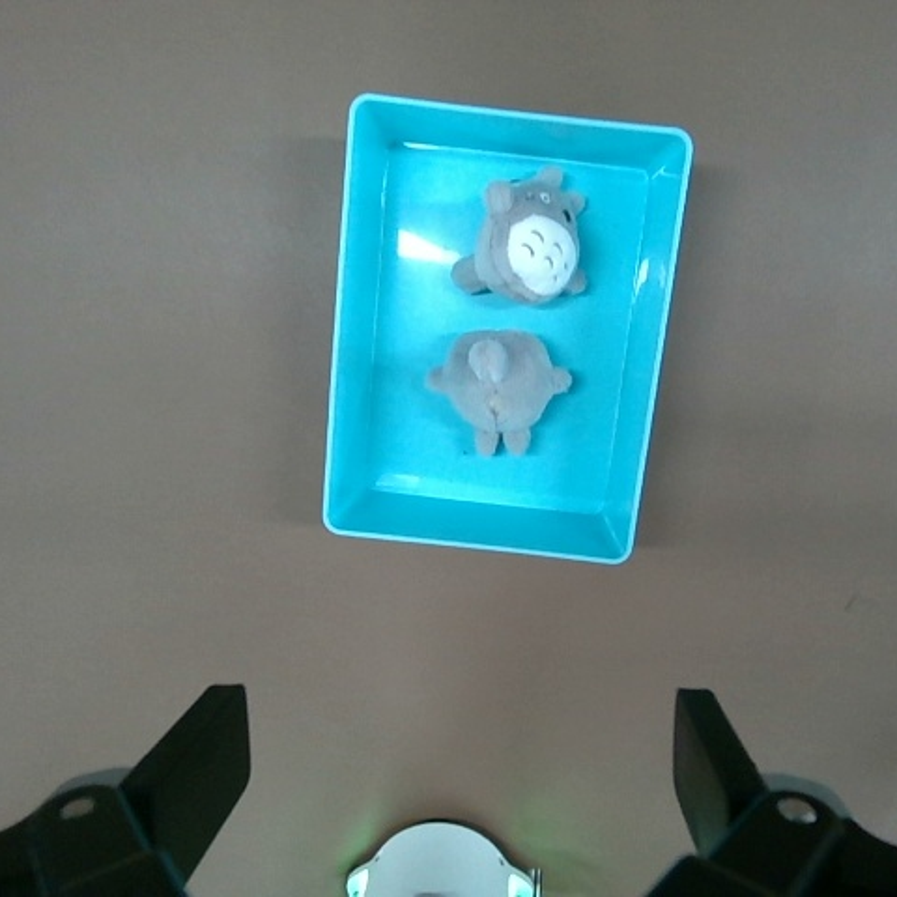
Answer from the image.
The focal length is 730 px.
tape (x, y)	no tape visible
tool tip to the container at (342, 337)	427 mm
